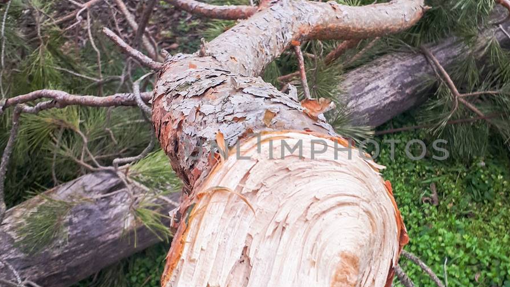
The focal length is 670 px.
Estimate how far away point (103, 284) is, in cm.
178.6
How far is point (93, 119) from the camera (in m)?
1.767
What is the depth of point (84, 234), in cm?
165.9
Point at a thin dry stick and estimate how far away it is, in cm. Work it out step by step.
Pixel: (133, 51)
Opposite edges: (102, 30), (158, 70)
Span in the image = √((158 - 102)² + (70 - 30)²) = 69 px
True span ≈ 14.0 cm
Depth = focal length × true span / span in the image = 670 × 14.0 / 69 = 135.9 cm
